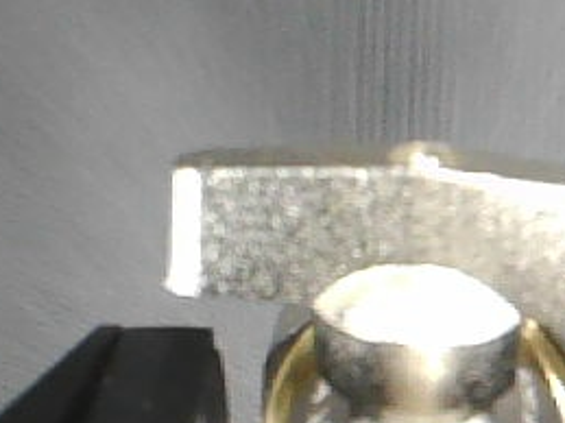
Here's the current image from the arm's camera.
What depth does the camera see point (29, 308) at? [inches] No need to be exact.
8 inches
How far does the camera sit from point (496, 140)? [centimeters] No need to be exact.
19 centimeters
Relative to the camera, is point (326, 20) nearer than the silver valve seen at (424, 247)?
nope
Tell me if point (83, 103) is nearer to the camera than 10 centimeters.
nope
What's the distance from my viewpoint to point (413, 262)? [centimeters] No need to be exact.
10 centimeters
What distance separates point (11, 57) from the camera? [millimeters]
204 millimeters
